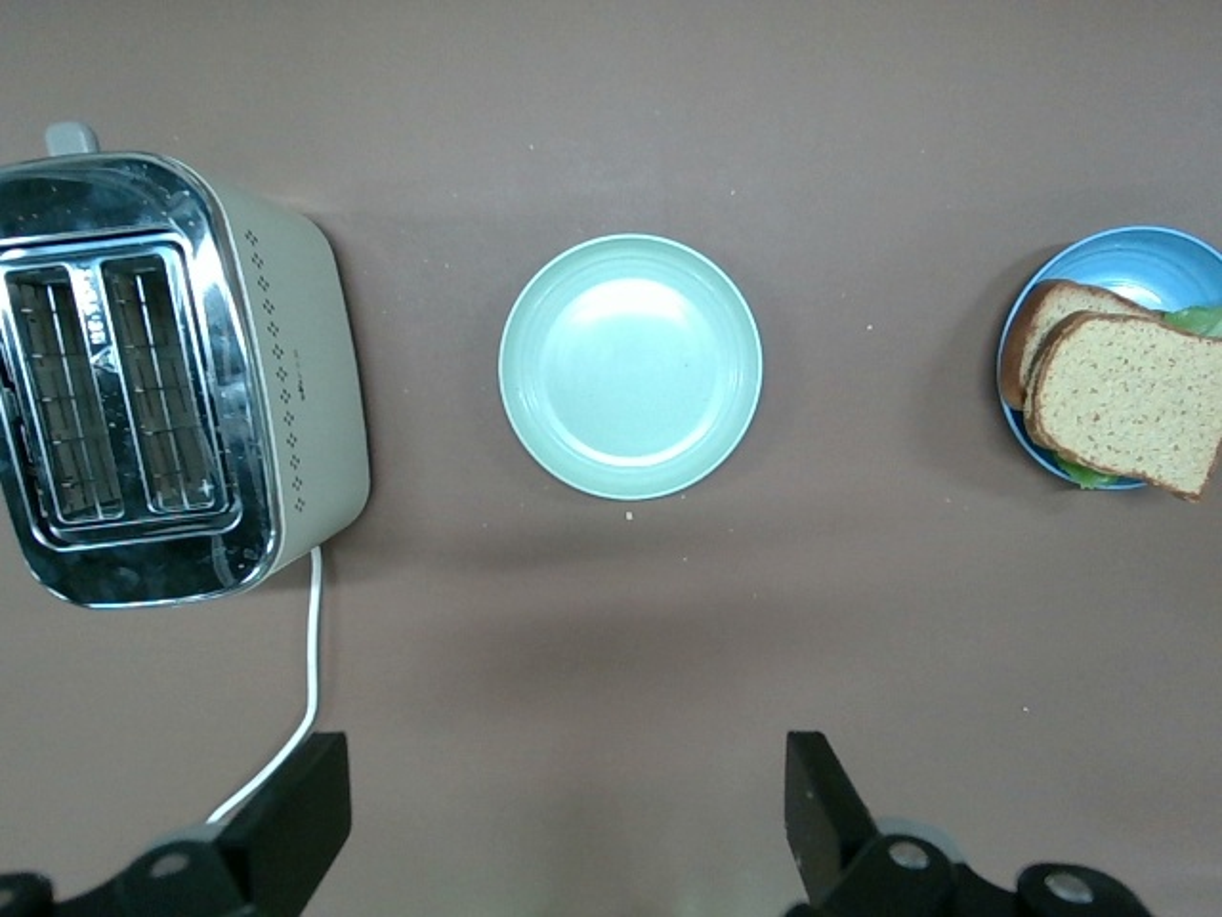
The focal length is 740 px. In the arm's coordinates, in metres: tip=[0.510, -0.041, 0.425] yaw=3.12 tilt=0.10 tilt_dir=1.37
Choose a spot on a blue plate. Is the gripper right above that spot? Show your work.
Blue plate: pixel (631, 344)
Where the gripper would land: (612, 447)
Gap right in the image ~ 0.016 m
Gap up in the image ~ 0.079 m
Image right, in the arm's axes = (cos(yaw), sin(yaw)) = (cos(3.12), sin(3.12)) = (-1.000, 0.022)
Image up, in the arm's axes = (-sin(yaw), cos(yaw)) = (-0.022, -1.000)
Move = gap right * image right + gap up * image up = 0.016 * (-1.000, 0.022) + 0.079 * (-0.022, -1.000) = (-0.018, -0.079) m
Target = tip + move = (0.510, -0.041) + (-0.018, -0.079) = (0.492, -0.120) m
Distance to move = sqrt((-0.018)**2 + (-0.079)**2) = 0.081 m
Lined up (within 0.02 m)? 0.081 >= 0.02, so no
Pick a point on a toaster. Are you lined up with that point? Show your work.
Toaster: pixel (184, 453)
Where the gripper would land: (612, 447)
Gap right in the image ~ -0.243 m
Gap up in the image ~ 0.028 m
Image right, in the arm's axes = (cos(yaw), sin(yaw)) = (cos(3.12), sin(3.12)) = (-1.000, 0.022)
Image up, in the arm's axes = (-sin(yaw), cos(yaw)) = (-0.022, -1.000)
Move = gap right * image right + gap up * image up = -0.243 * (-1.000, 0.022) + 0.028 * (-0.022, -1.000) = (0.242, -0.033) m
Target = tip + move = (0.510, -0.041) + (0.242, -0.033) = (0.752, -0.074) m
Distance to move = sqrt(0.242**2 + (-0.033)**2) = 0.244 m
Lined up (within 0.02 m)? 0.244 >= 0.02, so no
